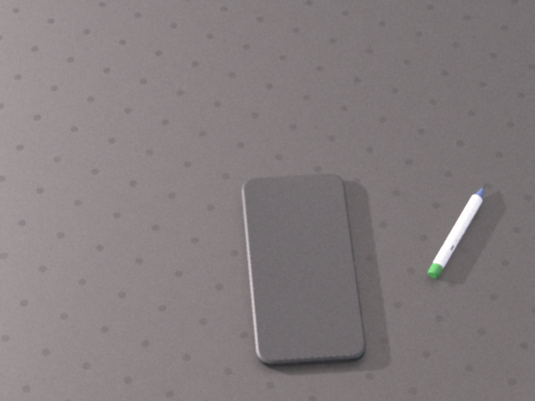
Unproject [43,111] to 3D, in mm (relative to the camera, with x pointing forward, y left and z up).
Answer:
(1286, 172, 68)

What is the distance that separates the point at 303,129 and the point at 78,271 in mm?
210

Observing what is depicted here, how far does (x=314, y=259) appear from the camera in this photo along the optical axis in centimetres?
120.2

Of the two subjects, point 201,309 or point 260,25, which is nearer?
point 201,309

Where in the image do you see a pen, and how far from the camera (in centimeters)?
(456,234), 121.6 centimeters

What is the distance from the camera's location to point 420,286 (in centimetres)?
120.0

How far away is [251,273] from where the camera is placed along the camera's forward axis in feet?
3.92

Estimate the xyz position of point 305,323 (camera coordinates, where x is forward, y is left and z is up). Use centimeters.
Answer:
(117.0, -2.7, -8.6)

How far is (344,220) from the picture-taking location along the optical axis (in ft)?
4.01

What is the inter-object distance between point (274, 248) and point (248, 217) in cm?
3.3

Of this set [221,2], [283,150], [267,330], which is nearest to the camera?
[267,330]

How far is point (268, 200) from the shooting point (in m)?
1.23

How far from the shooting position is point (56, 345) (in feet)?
3.83

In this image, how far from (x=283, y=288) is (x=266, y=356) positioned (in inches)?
2.23

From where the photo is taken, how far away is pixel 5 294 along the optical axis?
3.905 feet

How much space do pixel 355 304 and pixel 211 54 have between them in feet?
0.85

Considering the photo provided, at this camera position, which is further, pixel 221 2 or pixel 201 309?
pixel 221 2

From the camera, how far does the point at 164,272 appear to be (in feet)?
3.95
